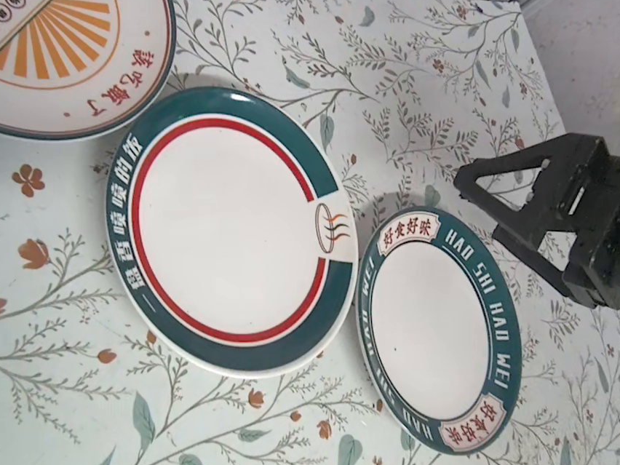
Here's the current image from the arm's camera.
The spot at (274, 455) has a depth from the camera of 0.30 metres.
The depth of the spot at (380, 355) is 0.36 metres.
The distance from the spot at (248, 39) to the spot at (199, 28) is 0.04 metres.
Between the spot at (150, 221) and the spot at (0, 244), the greater distance from the camera belongs to the spot at (150, 221).
The straight-line distance between the spot at (274, 455) and the spot at (0, 244) is 0.20 metres.
The camera's distance to the spot at (248, 39) comes out to 0.38 metres.
